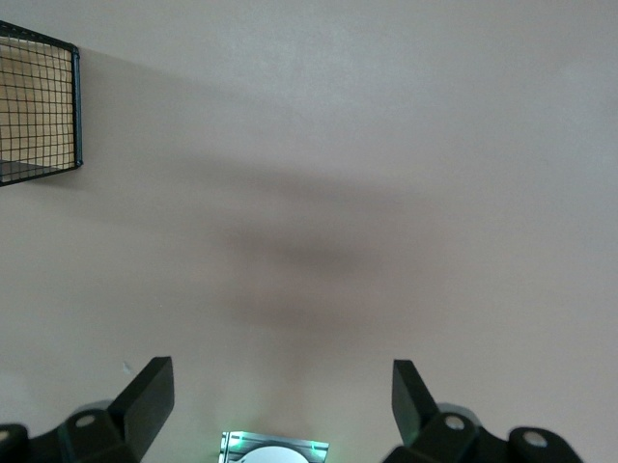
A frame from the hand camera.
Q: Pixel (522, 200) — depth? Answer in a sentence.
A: From the lens, pixel (522, 200) is about 54.8 cm away.
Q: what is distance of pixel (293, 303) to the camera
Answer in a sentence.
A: The distance between the lens and pixel (293, 303) is 59.2 cm.
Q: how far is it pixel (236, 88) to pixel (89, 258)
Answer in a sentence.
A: Pixel (236, 88) and pixel (89, 258) sit about 33.9 cm from each other.
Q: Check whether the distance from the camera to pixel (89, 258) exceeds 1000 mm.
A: nope
